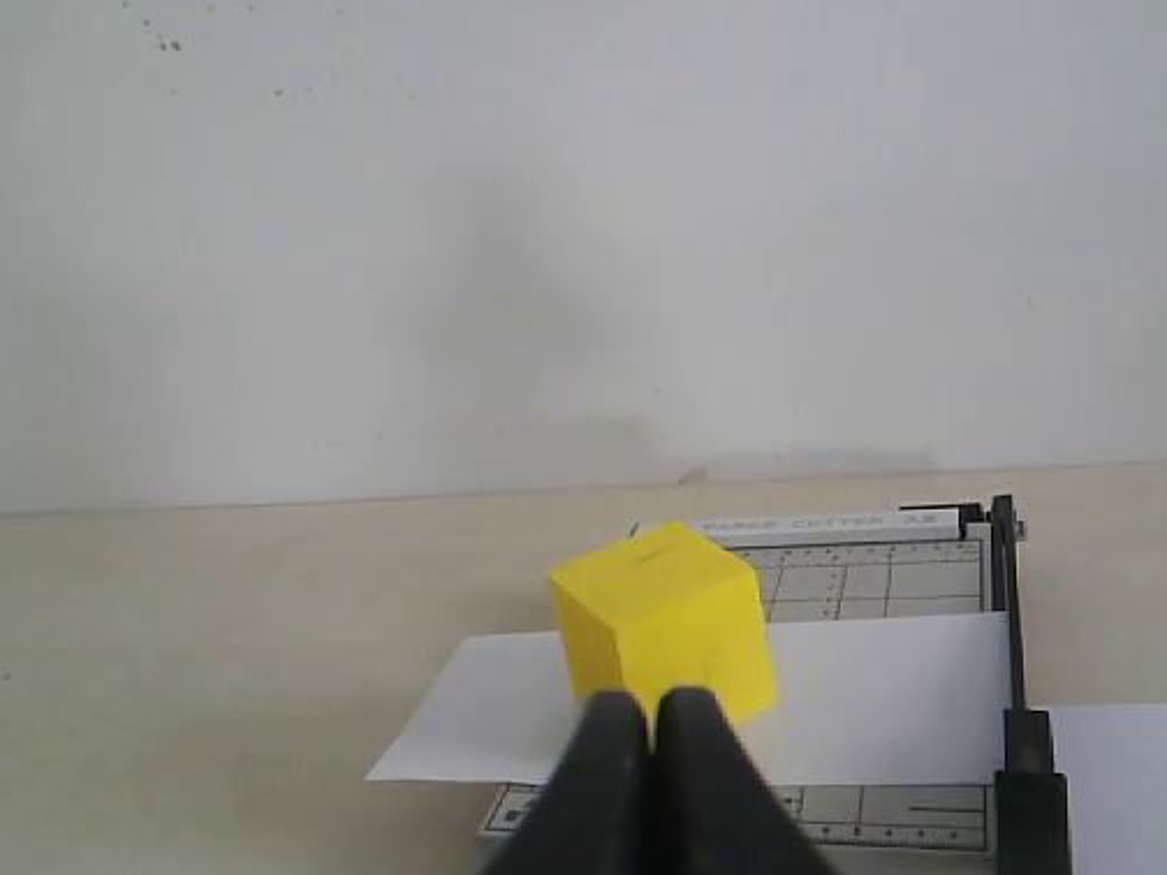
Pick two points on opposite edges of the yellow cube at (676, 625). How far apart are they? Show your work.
Actual size ≈ 8.1 cm
Endpoints: (564, 642), (768, 612)
Size in the image = √((768 − 564)² + (642 − 612)²) = 206 px
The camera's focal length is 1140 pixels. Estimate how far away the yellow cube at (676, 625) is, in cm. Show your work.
Depth = focal length × actual size ÷ size in the image = 1140 × 8.1 ÷ 206 = 44.8 cm
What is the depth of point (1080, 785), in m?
0.430
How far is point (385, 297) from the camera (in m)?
0.743
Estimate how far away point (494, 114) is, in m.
0.672
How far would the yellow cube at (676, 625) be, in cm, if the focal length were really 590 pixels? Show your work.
Depth = focal length × actual size ÷ size in the image = 590 × 8.1 ÷ 206 = 23.2 cm
